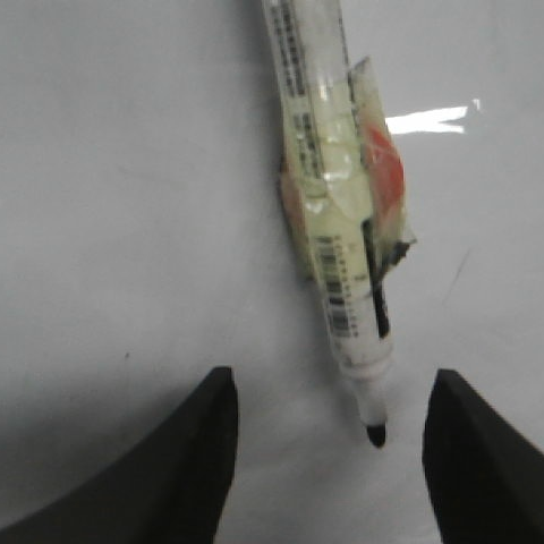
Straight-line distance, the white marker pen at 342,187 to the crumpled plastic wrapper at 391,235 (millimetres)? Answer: About 21 mm, straight-line.
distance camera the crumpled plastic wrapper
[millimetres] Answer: It's 129 mm away.
